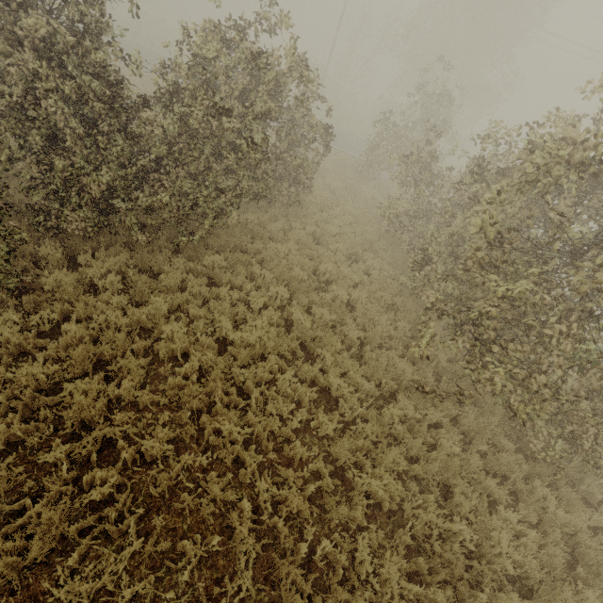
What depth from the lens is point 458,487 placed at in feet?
17.2

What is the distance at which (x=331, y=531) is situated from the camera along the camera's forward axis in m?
4.67

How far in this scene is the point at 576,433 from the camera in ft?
18.3

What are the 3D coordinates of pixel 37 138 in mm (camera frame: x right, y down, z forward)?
(-4944, -3058, 5641)

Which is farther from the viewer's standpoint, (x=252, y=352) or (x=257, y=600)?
(x=252, y=352)

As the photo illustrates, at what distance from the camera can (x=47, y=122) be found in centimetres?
569

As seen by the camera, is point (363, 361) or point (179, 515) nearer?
point (179, 515)

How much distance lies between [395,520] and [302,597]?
188cm

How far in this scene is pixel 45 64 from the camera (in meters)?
5.11

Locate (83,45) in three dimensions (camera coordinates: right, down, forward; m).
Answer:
(-3.80, -4.45, 5.25)

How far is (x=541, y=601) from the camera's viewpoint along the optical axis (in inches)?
183

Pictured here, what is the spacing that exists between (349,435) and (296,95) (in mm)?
8013

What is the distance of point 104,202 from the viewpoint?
7039 mm

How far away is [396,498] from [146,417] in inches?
176

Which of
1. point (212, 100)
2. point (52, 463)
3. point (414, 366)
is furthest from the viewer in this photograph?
point (414, 366)

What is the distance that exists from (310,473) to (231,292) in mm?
4171

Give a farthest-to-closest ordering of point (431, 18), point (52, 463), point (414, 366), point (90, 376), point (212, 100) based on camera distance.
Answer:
point (431, 18) > point (414, 366) > point (212, 100) > point (90, 376) > point (52, 463)

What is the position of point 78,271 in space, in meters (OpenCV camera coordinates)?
(-4.88, -0.65, 6.61)

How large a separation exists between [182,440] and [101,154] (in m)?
6.16

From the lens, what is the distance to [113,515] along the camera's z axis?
390 centimetres

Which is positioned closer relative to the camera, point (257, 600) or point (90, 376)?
point (257, 600)

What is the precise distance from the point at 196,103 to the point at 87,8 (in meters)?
2.39

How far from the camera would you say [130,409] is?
16.8 ft
